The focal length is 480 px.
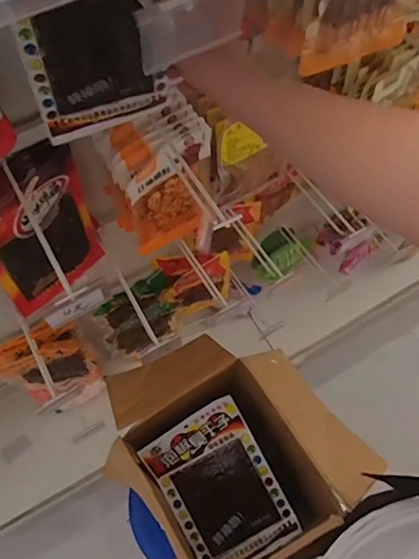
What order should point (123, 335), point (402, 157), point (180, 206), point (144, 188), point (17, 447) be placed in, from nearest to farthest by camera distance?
point (402, 157) → point (144, 188) → point (180, 206) → point (123, 335) → point (17, 447)

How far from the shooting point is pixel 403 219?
0.410 m

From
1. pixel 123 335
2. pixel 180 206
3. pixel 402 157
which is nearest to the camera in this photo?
pixel 402 157

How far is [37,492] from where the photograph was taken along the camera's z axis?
4.398 ft

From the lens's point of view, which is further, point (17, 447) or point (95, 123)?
point (17, 447)

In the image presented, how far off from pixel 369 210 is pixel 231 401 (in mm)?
444

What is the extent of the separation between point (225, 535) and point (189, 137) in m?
0.629

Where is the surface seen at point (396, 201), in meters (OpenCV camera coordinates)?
(0.157, -0.066, 0.411)

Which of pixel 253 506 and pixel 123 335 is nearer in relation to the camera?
pixel 253 506

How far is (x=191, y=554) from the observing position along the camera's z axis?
2.538 ft

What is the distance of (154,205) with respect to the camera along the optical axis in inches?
30.65

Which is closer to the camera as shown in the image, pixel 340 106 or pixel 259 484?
pixel 340 106

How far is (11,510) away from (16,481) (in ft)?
0.245

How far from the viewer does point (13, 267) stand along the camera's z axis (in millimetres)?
785

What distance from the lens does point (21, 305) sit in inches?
33.18

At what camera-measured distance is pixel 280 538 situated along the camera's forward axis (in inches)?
30.59

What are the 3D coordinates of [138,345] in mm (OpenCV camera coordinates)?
(-156, 144, 1052)

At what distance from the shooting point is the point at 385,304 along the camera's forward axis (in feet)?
5.405

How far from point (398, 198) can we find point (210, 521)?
0.611 metres

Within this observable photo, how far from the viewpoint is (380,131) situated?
407 mm

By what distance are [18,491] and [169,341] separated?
82.8 cm

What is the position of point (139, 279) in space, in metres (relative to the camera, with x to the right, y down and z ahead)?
(-0.141, 0.001, 0.956)

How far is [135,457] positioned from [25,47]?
1.927ft
